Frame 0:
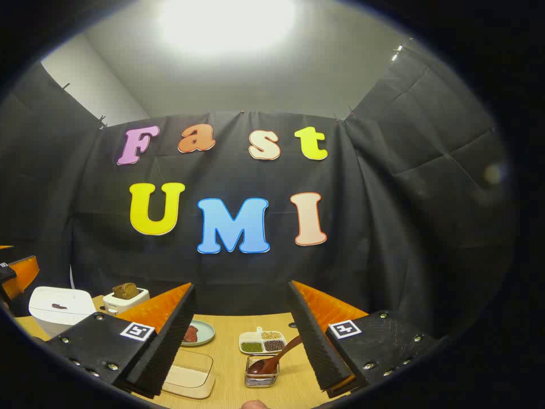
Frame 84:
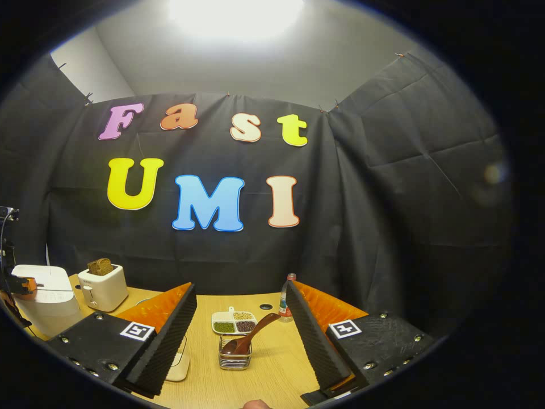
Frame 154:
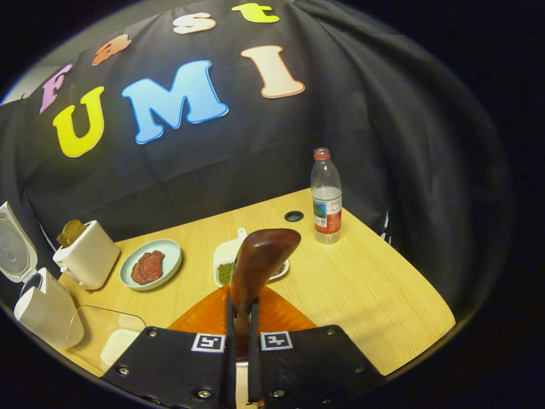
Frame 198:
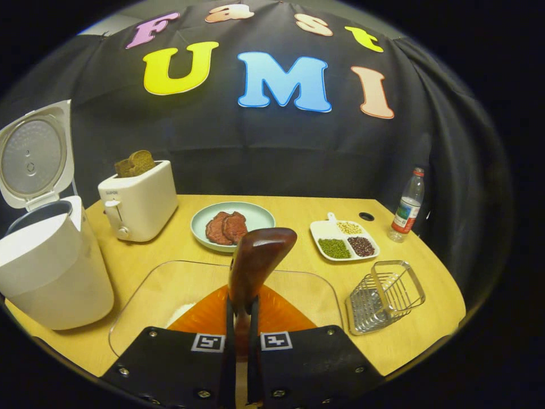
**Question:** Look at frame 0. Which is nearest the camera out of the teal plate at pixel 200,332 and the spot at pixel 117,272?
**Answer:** the teal plate at pixel 200,332

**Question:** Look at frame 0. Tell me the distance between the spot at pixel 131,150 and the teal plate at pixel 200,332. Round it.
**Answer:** 48 in

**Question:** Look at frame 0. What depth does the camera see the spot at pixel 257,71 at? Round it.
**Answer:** 71 in

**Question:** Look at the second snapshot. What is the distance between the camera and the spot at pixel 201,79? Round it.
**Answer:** 73 in

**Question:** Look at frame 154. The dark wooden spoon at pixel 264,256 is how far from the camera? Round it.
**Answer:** 3 in

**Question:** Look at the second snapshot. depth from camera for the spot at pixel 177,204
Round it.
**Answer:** 32 in

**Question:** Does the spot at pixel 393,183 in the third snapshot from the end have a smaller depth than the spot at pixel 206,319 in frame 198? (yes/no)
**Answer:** no

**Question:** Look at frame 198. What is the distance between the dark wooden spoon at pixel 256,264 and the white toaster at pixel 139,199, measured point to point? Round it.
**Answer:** 13 in

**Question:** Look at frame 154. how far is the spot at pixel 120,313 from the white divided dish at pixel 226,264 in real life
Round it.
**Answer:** 12 in

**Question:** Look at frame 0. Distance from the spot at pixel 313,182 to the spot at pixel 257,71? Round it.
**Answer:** 81 in

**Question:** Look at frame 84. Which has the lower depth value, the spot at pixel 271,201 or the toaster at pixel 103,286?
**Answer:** the toaster at pixel 103,286

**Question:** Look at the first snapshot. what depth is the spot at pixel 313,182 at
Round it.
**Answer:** 40 in

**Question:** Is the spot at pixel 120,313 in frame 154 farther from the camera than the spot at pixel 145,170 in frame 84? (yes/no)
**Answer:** no

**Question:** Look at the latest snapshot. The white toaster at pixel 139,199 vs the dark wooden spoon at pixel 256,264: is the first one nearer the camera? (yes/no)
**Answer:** no

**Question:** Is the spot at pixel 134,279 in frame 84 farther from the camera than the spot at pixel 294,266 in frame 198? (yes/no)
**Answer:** yes

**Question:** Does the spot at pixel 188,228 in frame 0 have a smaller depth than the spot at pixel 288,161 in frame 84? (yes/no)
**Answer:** yes

